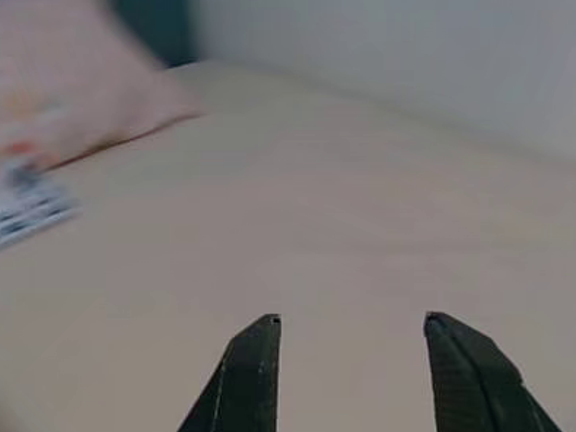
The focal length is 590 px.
is the camera less than 4cm away from the point at <505, 396>
(Y/N)
Answer: N
Find the distance between the point at <102, 232> and the point at <505, 396>. Use centimeters. Digits only.
Answer: 84.4
Please tell me the depth of the point at <258, 190> as seen from the camera. Use centimeters. Digits only.
Answer: 92.1
Compute the depth of the point at <13, 282> in camera coordinates. Use centimeters. Digits only.
Answer: 80.3
